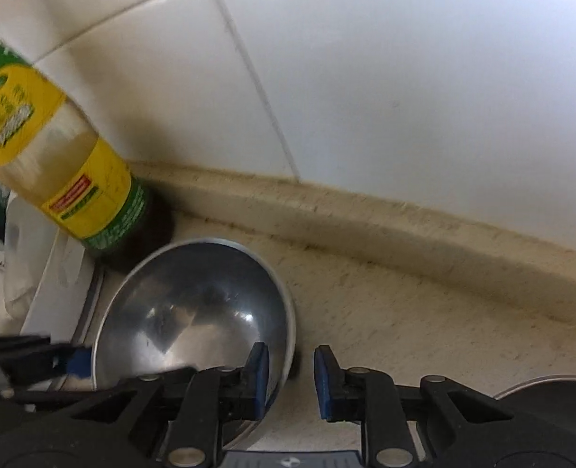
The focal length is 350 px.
Which is the more distant of the point at <297, 203> and the point at <139, 368>? -> the point at <297, 203>
Which is the more distant of the point at <453, 63> and the point at <483, 321>? -> the point at <483, 321>
Which is the more distant of the point at <101, 214> and the point at <406, 93>? -> the point at <101, 214>
Estimate how far from the lens the point at <370, 107> is. Measure in cm. Round it. -> 13 cm
